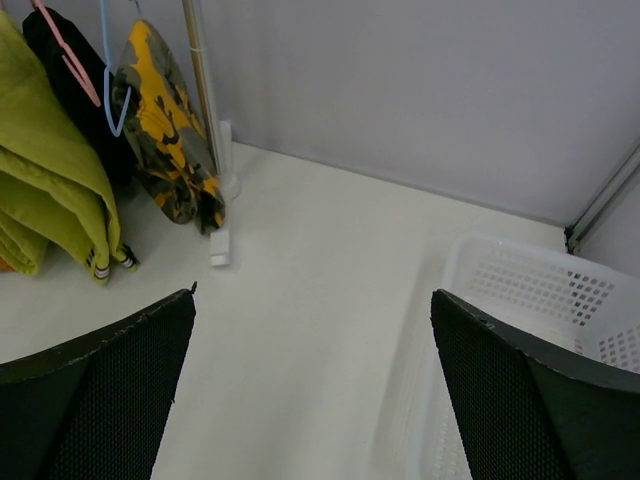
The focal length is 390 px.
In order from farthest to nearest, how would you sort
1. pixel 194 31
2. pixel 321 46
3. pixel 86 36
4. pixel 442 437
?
1. pixel 86 36
2. pixel 321 46
3. pixel 194 31
4. pixel 442 437

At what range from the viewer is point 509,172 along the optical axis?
27.10 inches

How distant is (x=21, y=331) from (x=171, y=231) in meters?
0.24

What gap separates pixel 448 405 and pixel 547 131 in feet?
1.49

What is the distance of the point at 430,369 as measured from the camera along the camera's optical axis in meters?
0.40

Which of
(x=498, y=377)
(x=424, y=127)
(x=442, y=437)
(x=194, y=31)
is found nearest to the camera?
(x=498, y=377)

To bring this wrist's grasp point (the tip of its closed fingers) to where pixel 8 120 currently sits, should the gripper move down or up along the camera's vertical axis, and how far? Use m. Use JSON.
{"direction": "up", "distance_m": 0.160}

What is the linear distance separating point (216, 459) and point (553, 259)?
478mm

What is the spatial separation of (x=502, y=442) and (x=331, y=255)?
0.53 meters

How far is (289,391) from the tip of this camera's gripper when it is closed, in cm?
36.6

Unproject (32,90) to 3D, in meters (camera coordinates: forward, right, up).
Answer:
(0.520, -0.386, 0.205)

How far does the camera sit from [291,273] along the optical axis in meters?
0.59

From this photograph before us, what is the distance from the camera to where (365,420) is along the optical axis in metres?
0.46

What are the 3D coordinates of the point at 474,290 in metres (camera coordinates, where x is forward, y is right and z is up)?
(0.570, 0.225, -0.069)

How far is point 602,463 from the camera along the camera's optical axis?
0.207 feet

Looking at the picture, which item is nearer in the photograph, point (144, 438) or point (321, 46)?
point (144, 438)

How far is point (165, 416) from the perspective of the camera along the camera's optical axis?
121 millimetres

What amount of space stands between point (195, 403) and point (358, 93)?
0.54 meters

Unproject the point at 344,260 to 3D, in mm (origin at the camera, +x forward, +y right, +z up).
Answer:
(616, 39, -27)

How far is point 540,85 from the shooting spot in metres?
0.57

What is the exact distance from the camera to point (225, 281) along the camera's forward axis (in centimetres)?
57.7

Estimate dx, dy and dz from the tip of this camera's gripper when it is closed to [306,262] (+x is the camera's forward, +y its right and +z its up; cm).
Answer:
(45.9, -1.7, -0.9)

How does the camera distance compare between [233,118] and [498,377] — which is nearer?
[498,377]

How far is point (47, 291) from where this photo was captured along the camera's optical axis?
1.791ft

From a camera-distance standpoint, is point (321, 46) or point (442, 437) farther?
point (321, 46)

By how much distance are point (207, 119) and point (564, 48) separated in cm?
51.2

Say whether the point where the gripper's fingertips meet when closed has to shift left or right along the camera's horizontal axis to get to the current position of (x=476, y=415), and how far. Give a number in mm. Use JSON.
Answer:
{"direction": "right", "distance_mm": 47}
